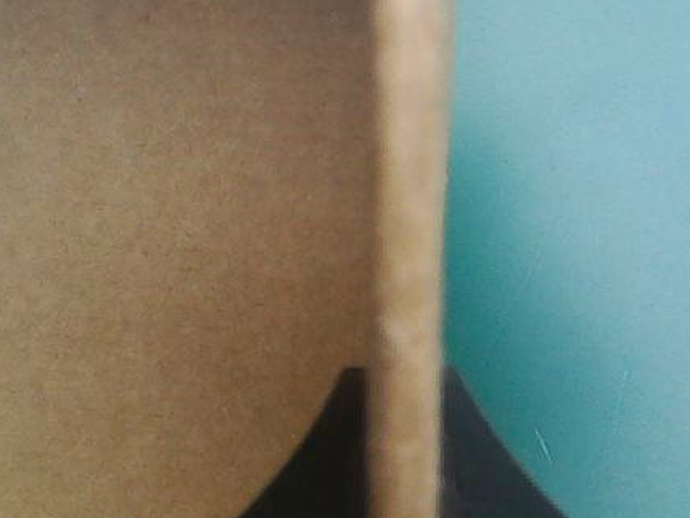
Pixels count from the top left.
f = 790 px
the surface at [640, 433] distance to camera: 253 mm.
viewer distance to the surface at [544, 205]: 263 mm.
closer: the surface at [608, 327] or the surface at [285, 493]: The surface at [285, 493].
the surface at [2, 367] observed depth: 160 mm.
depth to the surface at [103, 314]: 154 mm.
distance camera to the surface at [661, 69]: 258 mm.
